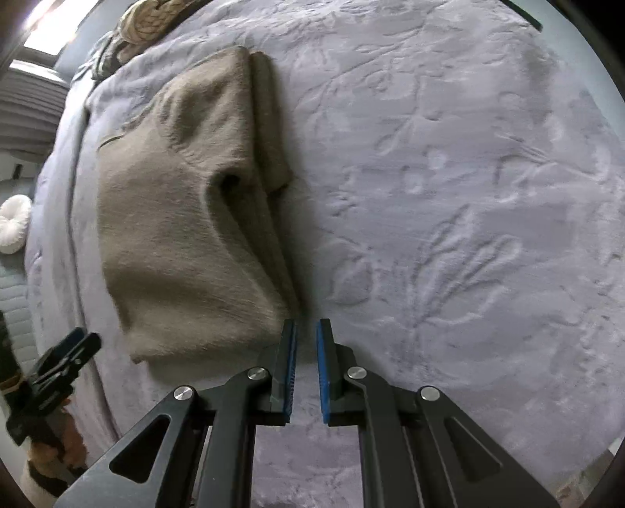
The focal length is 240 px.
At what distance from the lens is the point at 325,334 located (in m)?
0.105

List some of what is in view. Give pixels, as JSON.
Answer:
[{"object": "white round cushion", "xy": [14, 224]}]

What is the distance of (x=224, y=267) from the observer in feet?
0.471

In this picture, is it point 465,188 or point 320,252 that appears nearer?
point 465,188

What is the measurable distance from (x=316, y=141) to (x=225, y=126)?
64 millimetres

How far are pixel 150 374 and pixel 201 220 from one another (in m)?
0.186

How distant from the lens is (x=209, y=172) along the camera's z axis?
131mm

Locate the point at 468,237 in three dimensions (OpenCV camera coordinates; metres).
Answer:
(0.082, -0.014, 0.102)

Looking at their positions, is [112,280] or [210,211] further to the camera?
[112,280]

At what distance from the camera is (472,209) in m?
0.101

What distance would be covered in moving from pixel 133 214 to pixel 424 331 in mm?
234

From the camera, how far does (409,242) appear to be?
11.7 centimetres

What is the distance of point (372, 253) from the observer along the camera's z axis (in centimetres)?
12.6

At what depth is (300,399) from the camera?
139 mm

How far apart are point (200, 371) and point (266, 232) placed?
128mm

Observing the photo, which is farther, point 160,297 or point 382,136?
point 160,297

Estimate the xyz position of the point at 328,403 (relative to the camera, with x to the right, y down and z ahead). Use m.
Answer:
(0.007, 0.046, 0.070)

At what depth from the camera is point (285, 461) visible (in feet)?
0.456
